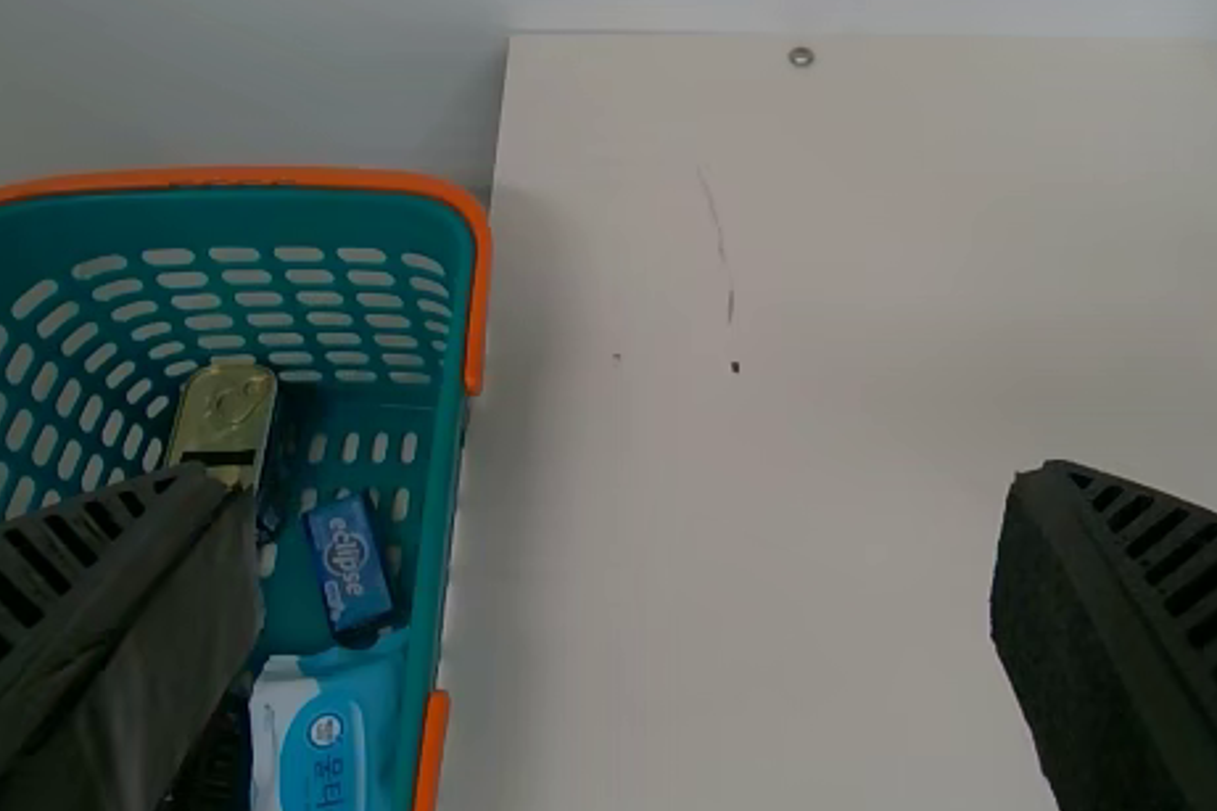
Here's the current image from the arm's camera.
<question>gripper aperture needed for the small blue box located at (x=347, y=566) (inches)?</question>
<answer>1.5</answer>
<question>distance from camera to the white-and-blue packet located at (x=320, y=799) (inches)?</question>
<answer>19.2</answer>
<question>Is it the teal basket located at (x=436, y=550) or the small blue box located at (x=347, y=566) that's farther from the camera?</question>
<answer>small blue box</answer>
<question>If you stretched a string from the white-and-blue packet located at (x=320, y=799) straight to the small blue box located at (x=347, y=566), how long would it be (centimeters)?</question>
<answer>12.9</answer>
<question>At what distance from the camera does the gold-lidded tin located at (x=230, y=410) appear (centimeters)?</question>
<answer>58.8</answer>
